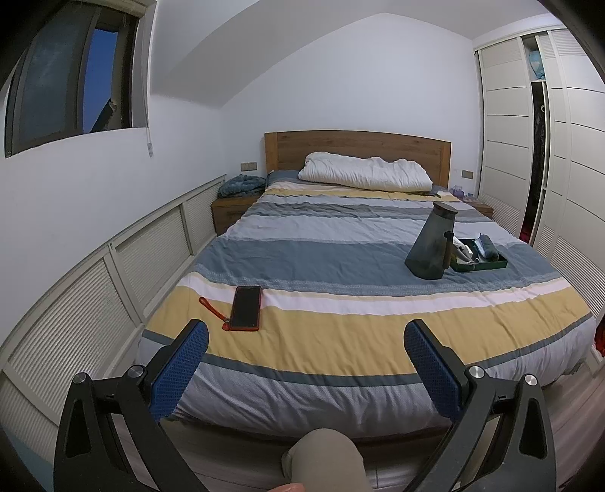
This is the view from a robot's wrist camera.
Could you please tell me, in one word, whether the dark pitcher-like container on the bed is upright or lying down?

Upright

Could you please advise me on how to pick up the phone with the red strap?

Grip it gently by its side edges, avoiding pressure on the screen and keeping the strap from snagging.

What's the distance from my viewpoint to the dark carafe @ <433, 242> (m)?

The depth is 0.63 metres.

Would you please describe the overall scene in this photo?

This is a bedroom with white walls and a bed with a wooden headboard, covered in striped bedding of grey, blue, yellow and white. A phone, a dark container and a small tray of items rest on the bed, with a rolled or folded white bedding item near the headboard. There is a window on the left and a white wardrobe on the right.

